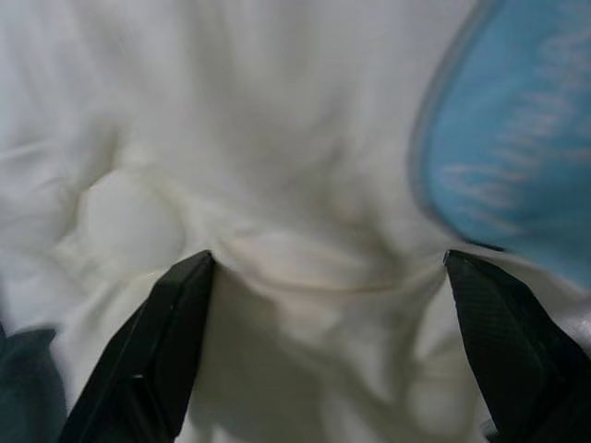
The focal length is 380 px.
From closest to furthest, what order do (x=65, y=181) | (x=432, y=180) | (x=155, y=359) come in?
(x=155, y=359) < (x=432, y=180) < (x=65, y=181)

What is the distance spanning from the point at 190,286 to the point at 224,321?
19mm

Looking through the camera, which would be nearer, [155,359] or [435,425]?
[155,359]

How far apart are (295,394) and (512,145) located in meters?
0.082

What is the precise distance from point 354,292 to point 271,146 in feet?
0.148

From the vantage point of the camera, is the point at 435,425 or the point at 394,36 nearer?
the point at 394,36

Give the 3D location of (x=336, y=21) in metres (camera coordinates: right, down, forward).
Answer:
(0.009, -0.042, 0.081)

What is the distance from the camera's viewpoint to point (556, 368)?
67 millimetres

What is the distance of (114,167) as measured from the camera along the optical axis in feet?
0.345

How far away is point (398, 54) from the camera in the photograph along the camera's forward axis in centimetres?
7.8

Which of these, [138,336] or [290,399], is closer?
[138,336]

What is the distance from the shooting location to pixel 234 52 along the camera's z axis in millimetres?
80

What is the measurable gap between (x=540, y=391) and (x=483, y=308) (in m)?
0.022

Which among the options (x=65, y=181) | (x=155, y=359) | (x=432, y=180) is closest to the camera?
(x=155, y=359)

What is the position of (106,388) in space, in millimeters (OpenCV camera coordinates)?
(-33, 30, 65)

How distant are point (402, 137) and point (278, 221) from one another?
0.119ft

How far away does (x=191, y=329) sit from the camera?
88mm

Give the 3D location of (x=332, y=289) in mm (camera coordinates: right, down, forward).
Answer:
(10, 20, 101)

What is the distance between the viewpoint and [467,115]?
3.18 inches

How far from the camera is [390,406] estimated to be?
103 millimetres

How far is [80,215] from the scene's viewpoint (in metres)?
0.116

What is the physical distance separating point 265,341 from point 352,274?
0.030m

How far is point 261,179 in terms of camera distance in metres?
0.090
